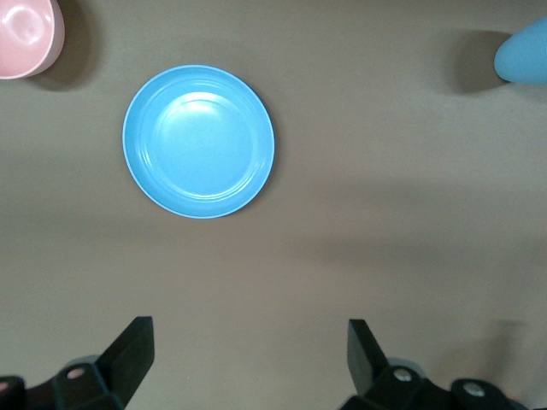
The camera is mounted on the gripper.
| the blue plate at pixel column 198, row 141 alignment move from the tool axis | 9 centimeters to the left, 11 centimeters up. |
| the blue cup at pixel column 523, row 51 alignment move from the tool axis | 29 centimeters to the right, 21 centimeters up. |
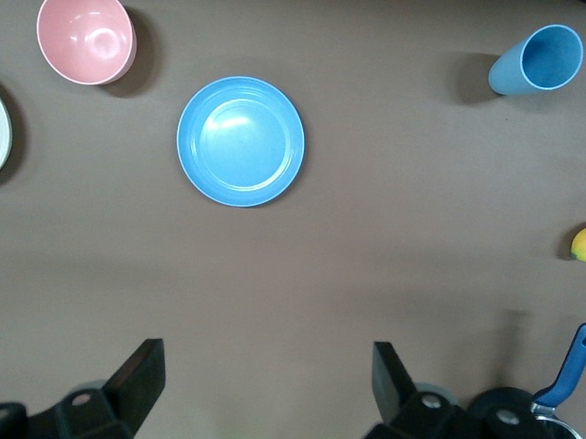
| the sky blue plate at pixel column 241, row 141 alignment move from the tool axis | 7 centimeters to the left, 14 centimeters up. |
